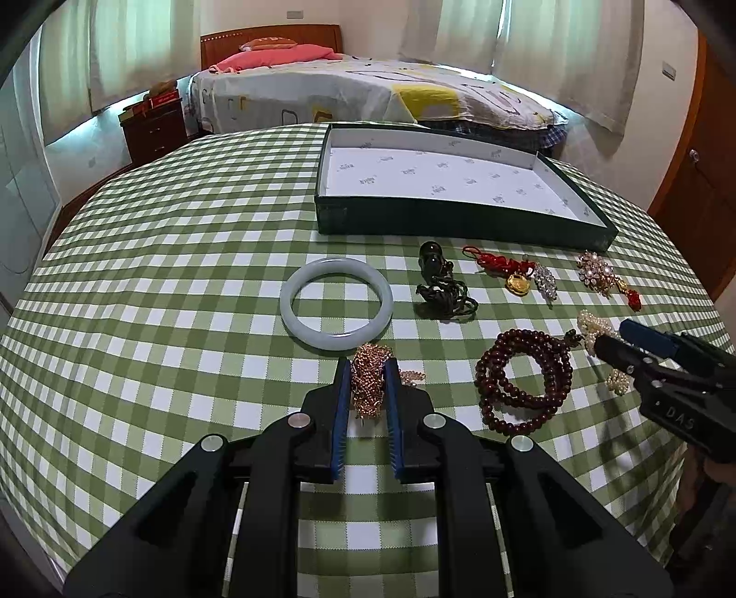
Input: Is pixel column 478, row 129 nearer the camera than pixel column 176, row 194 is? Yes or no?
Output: No.
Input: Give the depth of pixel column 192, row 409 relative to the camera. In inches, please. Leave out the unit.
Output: 4.9
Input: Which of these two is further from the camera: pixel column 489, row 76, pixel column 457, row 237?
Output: pixel column 489, row 76
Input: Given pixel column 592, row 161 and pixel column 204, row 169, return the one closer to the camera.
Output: pixel column 204, row 169
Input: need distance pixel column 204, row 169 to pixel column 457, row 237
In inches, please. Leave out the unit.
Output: 13.1
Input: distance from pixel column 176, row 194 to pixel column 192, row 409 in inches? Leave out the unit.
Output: 10.7
